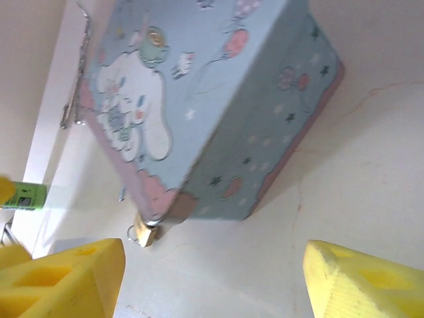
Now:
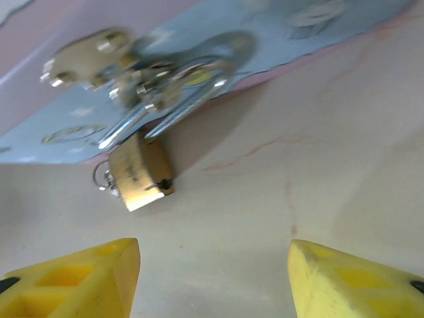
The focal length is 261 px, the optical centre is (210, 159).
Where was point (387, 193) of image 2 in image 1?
[359, 191]
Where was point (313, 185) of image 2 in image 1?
[315, 180]
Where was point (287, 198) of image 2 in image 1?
[299, 186]
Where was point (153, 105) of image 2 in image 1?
moved
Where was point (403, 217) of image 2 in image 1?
[366, 207]
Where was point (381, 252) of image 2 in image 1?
[349, 228]
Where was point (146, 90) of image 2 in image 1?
moved
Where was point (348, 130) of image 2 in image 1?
[343, 149]
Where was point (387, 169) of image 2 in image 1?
[362, 176]
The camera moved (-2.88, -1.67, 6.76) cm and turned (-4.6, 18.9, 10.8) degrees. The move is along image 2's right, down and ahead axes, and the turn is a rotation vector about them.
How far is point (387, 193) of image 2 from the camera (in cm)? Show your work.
Same point in image 1: (359, 191)
Lens distortion: small
With the camera's turn undone = (359, 191) rotated by (4.6, -18.9, -10.8) degrees = (261, 150)
Disparity in x = 261 - 387 = -126 px
Pixels from centre = 261 - 210 = 51 px
Depth = (focal length * move right - pixels from centre * move ahead) / disparity = (261 * (-2.88) - 51 * 6.76) / (-126) = (-751.68 - 344.76) / (-126) = -1096.44 / (-126) = 8.7 cm
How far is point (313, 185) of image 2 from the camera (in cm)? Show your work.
Same point in image 1: (315, 180)
Lens distortion: small
With the camera's turn undone = (315, 180) rotated by (4.6, -18.9, -10.8) degrees = (224, 147)
Disparity in x = 224 - 313 = -89 px
Pixels from centre = 224 - 210 = 14 px
Depth = (focal length * move right - pixels from centre * move ahead) / disparity = (261 * (-2.88) - 14 * 6.76) / (-89) = (-751.68 - 94.64) / (-89) = -846.32 / (-89) = 9.5 cm
